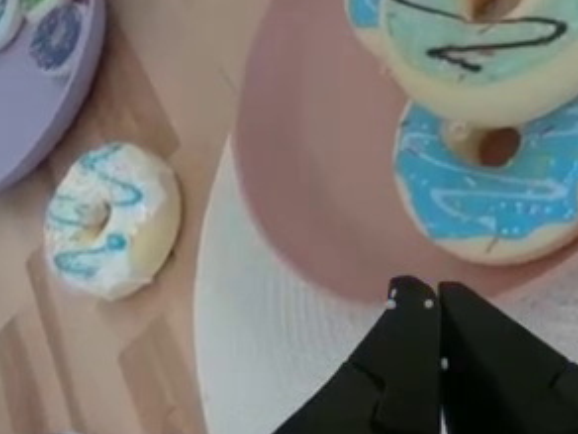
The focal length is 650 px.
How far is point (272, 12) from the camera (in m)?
0.30
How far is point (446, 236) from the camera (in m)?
0.22
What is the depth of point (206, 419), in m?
0.29
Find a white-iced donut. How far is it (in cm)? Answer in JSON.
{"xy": [493, 68], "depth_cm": 19.1}
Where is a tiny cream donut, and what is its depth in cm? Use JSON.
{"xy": [115, 211], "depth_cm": 31.6}
